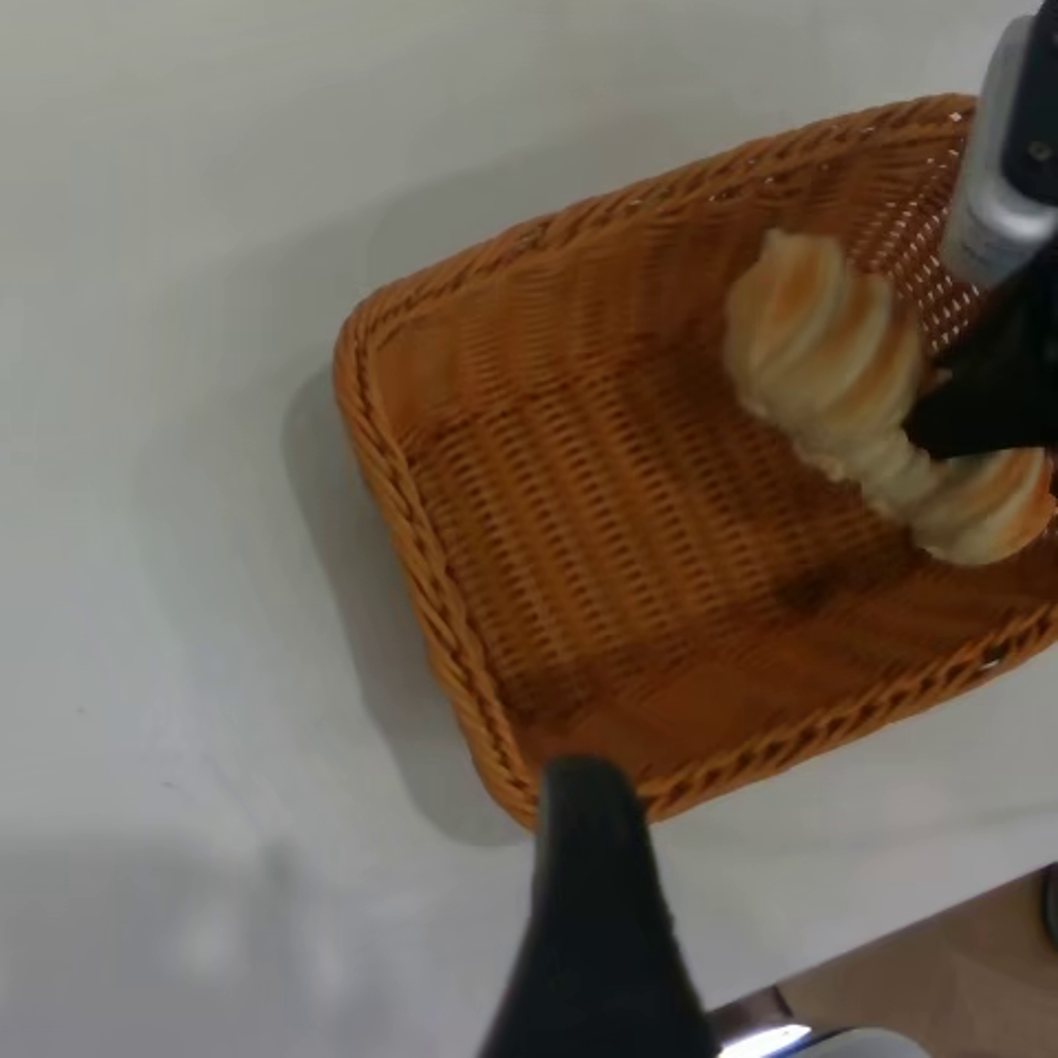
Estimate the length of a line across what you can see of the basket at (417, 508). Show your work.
Real size: about 21.4 cm
Opposite edges: (629, 186), (834, 747)
Apparent size = sqrt((834 - 629)^2 + (747 - 186)^2) = 597 px
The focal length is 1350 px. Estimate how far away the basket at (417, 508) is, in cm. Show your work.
Distance from the camera = focal length * real size / apparent size = 1350 * 21.4 / 597 = 48.4 cm
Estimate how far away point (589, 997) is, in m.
0.087
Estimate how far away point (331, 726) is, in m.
0.523
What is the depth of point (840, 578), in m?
0.559
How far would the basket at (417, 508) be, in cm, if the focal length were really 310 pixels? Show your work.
Distance from the camera = focal length * real size / apparent size = 310 * 21.4 / 597 = 11.1 cm
